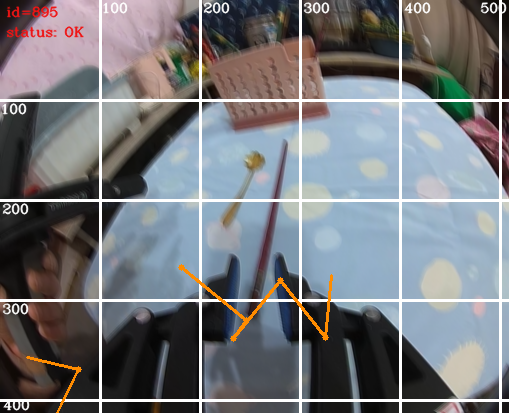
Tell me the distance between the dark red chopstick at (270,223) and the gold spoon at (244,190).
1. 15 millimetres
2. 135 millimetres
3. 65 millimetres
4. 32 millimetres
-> 3.
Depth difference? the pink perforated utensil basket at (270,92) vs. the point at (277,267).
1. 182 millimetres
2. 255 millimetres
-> 1.
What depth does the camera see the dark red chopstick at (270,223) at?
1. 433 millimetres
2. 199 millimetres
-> 2.
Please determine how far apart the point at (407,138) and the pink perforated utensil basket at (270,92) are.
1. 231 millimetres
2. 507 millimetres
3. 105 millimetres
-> 1.
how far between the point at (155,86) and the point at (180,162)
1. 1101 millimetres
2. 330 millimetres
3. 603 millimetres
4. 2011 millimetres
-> 3.
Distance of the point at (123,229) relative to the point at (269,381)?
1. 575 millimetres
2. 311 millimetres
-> 2.
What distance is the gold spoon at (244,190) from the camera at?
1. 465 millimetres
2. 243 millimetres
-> 2.
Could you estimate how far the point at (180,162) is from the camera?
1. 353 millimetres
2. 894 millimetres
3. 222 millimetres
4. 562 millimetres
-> 1.
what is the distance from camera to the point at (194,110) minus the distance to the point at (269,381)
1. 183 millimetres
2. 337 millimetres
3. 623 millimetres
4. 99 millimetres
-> 3.
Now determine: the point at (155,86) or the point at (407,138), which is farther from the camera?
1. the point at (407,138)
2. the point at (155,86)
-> 2.
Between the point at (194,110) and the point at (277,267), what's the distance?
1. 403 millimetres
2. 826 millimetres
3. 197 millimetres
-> 2.
